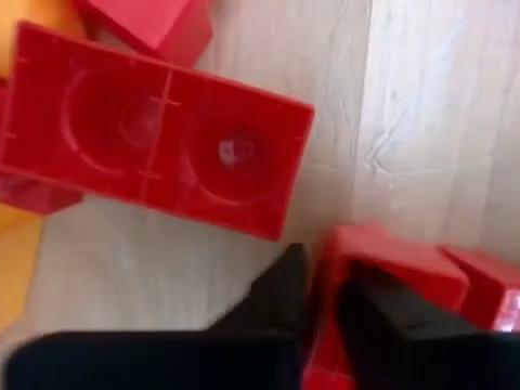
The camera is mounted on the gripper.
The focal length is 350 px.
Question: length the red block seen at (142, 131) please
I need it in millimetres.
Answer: 62

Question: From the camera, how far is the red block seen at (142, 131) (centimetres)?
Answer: 8.4

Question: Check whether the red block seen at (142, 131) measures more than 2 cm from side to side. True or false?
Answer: true

